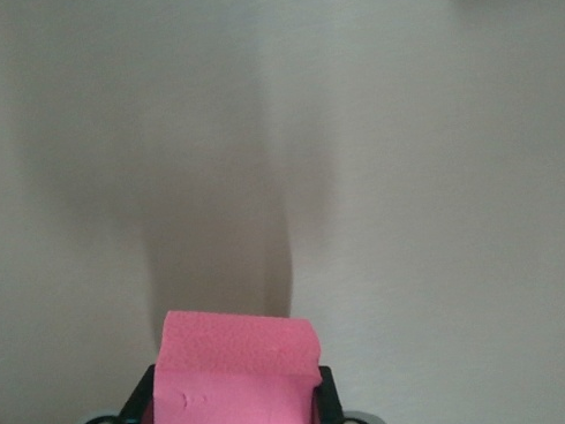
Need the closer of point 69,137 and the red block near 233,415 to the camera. The red block near 233,415.
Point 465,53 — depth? About 20.9 cm.
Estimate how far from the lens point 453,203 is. About 21.7 cm.
